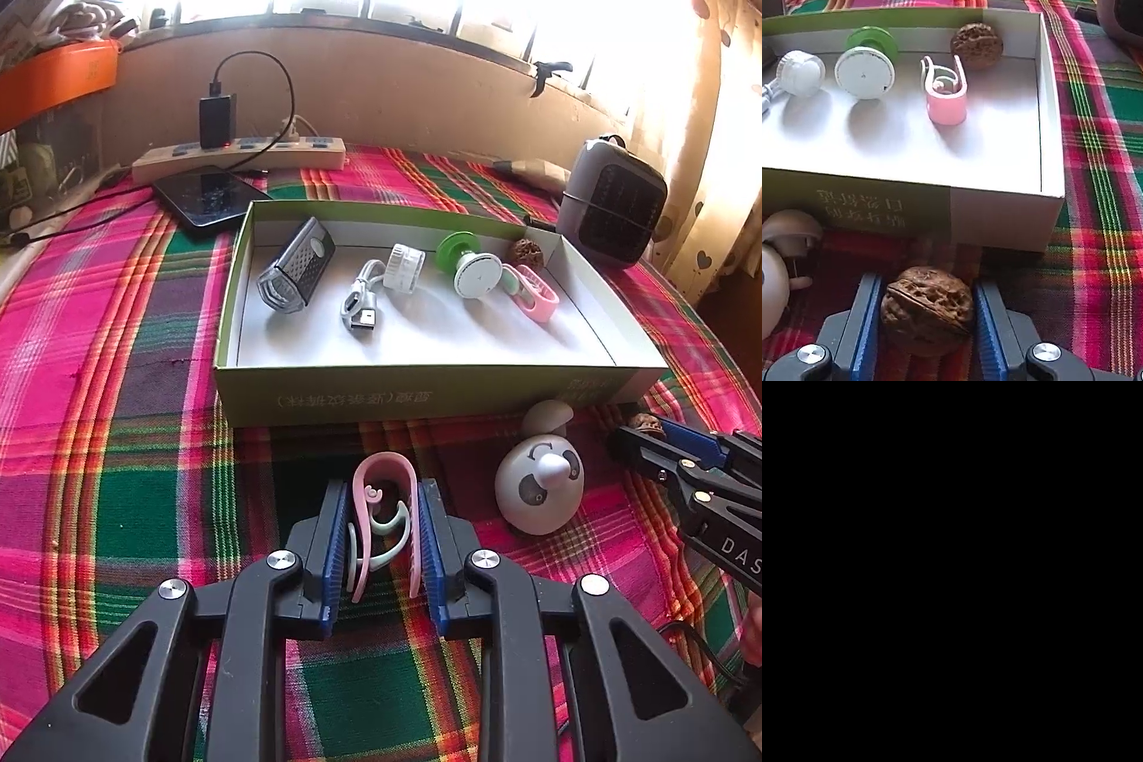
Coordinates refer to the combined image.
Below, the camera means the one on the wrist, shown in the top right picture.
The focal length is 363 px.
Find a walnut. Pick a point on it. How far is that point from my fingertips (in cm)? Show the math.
Where the fingertips would meet: pixel (927, 292), depth ≈ 12.9 cm
Walnut: pixel (928, 309), depth ≈ 10.5 cm
Ahead = object depth - fingertip depth = 10.5 - 12.9 = -2.4 cm
Right of the fingertips ≈ 0.0 cm
Down from the fingertips ≈ -0.1 cm
Total distance = √(ahead² + right² + down²) = √((-2.4)² + 0.0² + (-0.1)²) = 2.4 cm
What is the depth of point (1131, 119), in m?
0.185
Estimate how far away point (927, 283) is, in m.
0.109
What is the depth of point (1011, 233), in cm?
13.0
